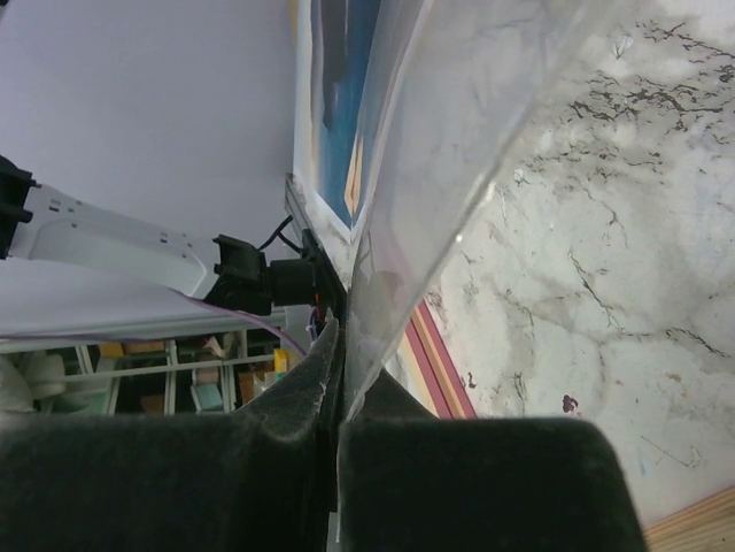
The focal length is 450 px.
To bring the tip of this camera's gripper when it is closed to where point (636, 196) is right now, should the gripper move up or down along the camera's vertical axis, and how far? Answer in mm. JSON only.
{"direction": "up", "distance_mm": 48}

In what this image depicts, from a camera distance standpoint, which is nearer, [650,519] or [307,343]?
[650,519]

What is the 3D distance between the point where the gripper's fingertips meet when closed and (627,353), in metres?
0.100

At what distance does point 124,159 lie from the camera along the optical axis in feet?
2.403

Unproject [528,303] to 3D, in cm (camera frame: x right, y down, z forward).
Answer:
(7.5, 1.1, 21.3)

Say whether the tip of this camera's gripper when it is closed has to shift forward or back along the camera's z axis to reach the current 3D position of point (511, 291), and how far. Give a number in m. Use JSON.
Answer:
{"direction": "forward", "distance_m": 0.076}

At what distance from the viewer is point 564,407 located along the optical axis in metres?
0.195

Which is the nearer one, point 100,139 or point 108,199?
point 100,139

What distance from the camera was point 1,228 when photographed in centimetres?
40.4

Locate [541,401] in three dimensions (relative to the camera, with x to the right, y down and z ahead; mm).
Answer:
(79, 57, 209)

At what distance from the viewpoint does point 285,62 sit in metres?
0.727

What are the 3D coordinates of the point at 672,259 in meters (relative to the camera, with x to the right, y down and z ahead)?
(0.097, -0.006, 0.143)

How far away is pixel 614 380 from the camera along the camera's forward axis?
0.168 m

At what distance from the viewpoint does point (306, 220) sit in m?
0.693

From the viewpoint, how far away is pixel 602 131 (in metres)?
0.166

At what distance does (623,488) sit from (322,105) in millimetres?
553

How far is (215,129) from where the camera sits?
29.55 inches

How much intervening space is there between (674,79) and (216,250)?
490mm

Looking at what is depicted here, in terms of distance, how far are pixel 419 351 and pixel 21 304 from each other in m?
0.808

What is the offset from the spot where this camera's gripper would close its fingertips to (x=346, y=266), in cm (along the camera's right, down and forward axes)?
(-2.2, -3.4, 35.5)

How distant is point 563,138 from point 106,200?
78.5cm

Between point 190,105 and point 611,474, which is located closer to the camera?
point 611,474

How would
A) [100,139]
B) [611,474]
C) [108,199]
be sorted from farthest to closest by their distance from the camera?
1. [108,199]
2. [100,139]
3. [611,474]

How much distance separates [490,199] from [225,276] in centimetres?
38.0

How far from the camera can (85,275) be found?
0.798 meters

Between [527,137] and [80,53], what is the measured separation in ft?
2.321

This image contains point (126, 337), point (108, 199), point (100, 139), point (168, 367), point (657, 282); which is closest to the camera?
point (657, 282)
